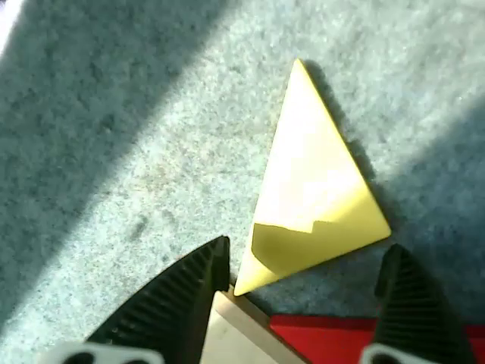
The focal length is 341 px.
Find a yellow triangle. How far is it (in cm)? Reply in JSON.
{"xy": [310, 189], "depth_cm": 12.8}
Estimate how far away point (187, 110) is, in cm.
13.2
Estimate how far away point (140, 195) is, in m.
0.148
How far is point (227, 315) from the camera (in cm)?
14.4
